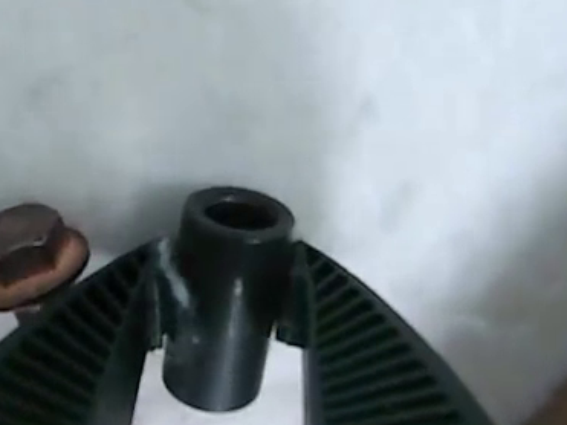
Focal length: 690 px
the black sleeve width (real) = 19 mm
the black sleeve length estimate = 36 mm
